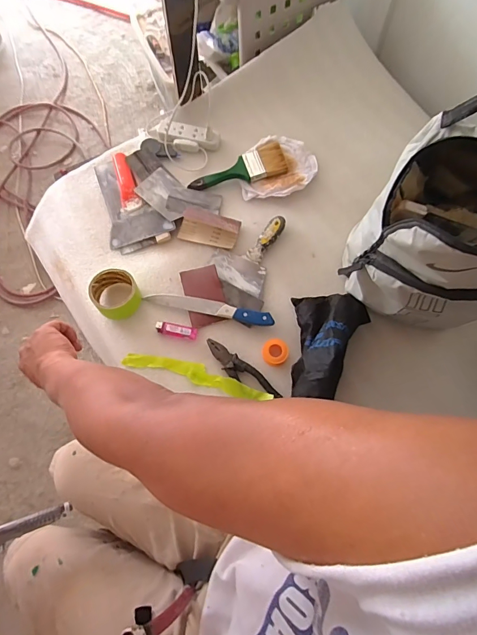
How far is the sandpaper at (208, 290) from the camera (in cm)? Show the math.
Endpoints: (197, 268), (211, 324)
True size: about 11.8 cm
Apparent size = sqrt((211 - 197)^2 + (324 - 268)^2) = 58 px
Focal length: about 370 px
Distance = focal length * true size / apparent size = 370 * 11.8 / 58 = 75.3 cm
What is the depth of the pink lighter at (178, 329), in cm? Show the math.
Endpoints: (155, 326), (197, 334)
True size: about 8.3 cm
Apparent size = sqrt((197 - 155)^2 + (334 - 326)^2) = 43 px
Distance = focal length * true size / apparent size = 370 * 8.3 / 43 = 71.4 cm
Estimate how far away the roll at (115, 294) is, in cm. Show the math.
Endpoints: (88, 294), (141, 294)
True size: about 10.4 cm
Apparent size = 141 - 88 = 53 px
Distance = focal length * true size / apparent size = 370 * 10.4 / 53 = 72.6 cm
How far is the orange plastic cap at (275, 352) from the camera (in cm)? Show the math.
Endpoints: (275, 338), (275, 366)
True size: about 5.2 cm
Apparent size = 366 - 338 = 28 px
Distance = focal length * true size / apparent size = 370 * 5.2 / 28 = 68.7 cm
